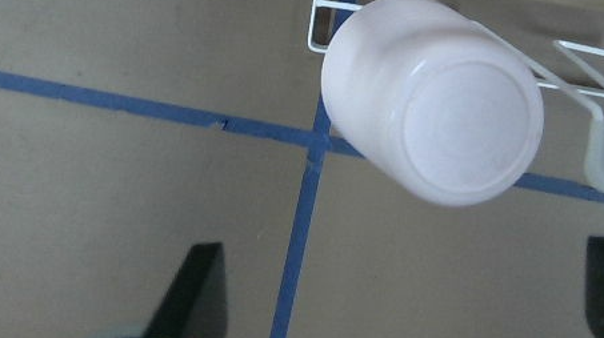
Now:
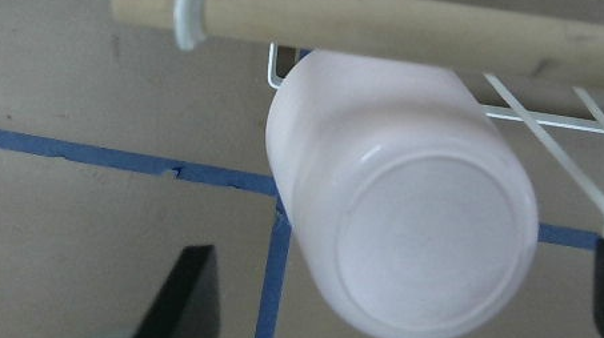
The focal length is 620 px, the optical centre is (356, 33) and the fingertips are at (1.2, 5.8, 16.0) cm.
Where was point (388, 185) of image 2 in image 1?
[440, 83]
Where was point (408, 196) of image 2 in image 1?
[453, 91]
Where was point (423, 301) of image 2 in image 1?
[461, 170]
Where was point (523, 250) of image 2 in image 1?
[533, 134]
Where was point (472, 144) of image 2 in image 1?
[499, 55]
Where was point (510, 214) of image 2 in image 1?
[524, 107]
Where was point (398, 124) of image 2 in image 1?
[446, 40]
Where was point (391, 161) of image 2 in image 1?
[442, 65]
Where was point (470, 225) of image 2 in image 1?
[496, 114]
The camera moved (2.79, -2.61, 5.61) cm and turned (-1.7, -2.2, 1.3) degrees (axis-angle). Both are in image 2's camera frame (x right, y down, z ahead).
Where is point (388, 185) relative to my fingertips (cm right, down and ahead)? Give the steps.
In image 1: (440, 83)
Lens distortion: small
Corrected for the turn = (440, 83) rotated by (1.7, 2.2, -1.3) degrees = (465, 63)
Disparity in y = 63 - 185 = -122 px
Pixels from centre = 63 - 33 = 30 px
Depth = (focal length · move down - pixels from centre · move ahead) / disparity = (620 · (-2.61) - 30 · 5.61) / (-122) = (-1618.2 - 168.3) / (-122) = -1786.5 / (-122) = 14.6 cm
Right of the camera = (x - centre x) · depth / focal length = (388 - 356) · 14.6 / 620 = 0.8 cm
Down from the camera = (y - centre y) · depth / focal length = (185 - 33) · 14.6 / 620 = 3.6 cm
From the fingertips = (right, down, depth) - fingertips = (0.8, 3.6, 14.6) - (1.2, 5.8, 16.0) = (-0.4, -2.2, -1.4) cm
Between the fingers? no
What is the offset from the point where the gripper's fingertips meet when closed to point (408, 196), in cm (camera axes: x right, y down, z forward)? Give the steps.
In image 1: (453, 91)
Lens distortion: small
Corrected for the turn = (453, 91) rotated by (1.7, 2.2, -1.3) degrees = (478, 70)
Disparity in y = 70 - 196 = -126 px
Pixels from centre = 70 - 33 = 37 px
Depth = (focal length · move down - pixels from centre · move ahead) / disparity = (620 · (-2.61) - 37 · 5.61) / (-126) = (-1618.2 - 207.57) / (-126) = -1825.77 / (-126) = 14.5 cm
Right of the camera = (x - centre x) · depth / focal length = (408 - 356) · 14.5 / 620 = 1.2 cm
Down from the camera = (y - centre y) · depth / focal length = (196 - 33) · 14.5 / 620 = 3.8 cm
From the fingertips = (right, down, depth) - fingertips = (1.2, 3.8, 14.5) - (1.2, 5.8, 16.0) = (0.0, -2.0, -1.5) cm
Between the fingers? no
